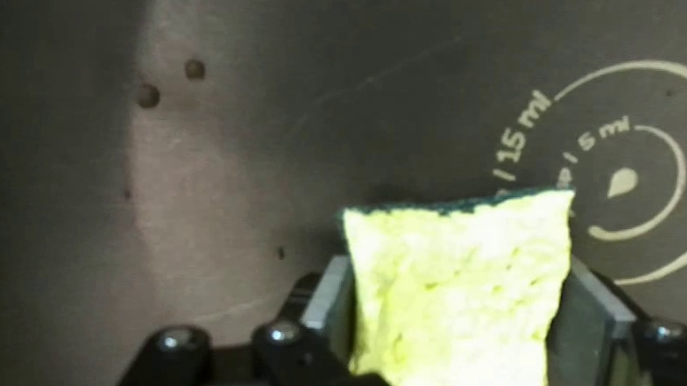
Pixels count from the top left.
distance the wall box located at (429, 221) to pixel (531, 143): Not visible.
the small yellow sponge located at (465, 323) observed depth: 0.149 metres.
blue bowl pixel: Not visible.
